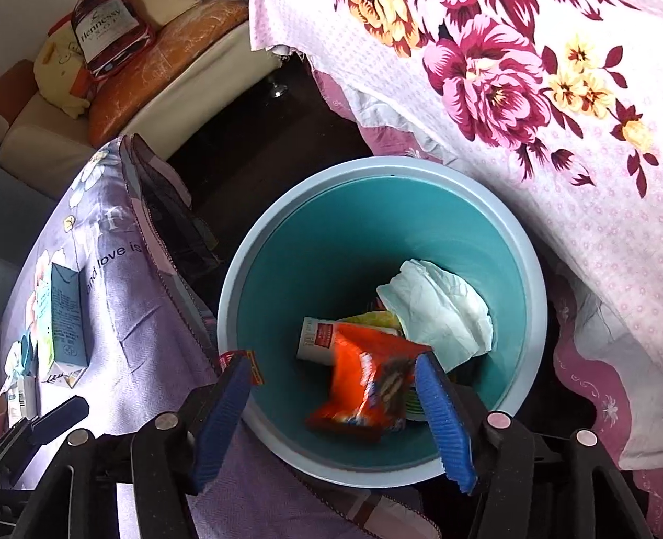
Camera-to-point <453, 53> range?
1: 40 cm 2: 19 cm 3: 84 cm 4: 9 cm
2
Estimate the distance between the camera and the tissue at <438, 307>.
1: 8 cm 2: 32 cm 3: 15 cm 4: 4 cm
2
How far back from the lens is the bin at <255, 260>?
1: 26 cm 2: 13 cm
1
Compute the depth of point <519, 47> in camera coordinates.
1: 14 cm 2: 28 cm
1
Which of point <461, 433> and point <535, 123> is at the front, depth-wise?
1: point <535, 123> 2: point <461, 433>
2
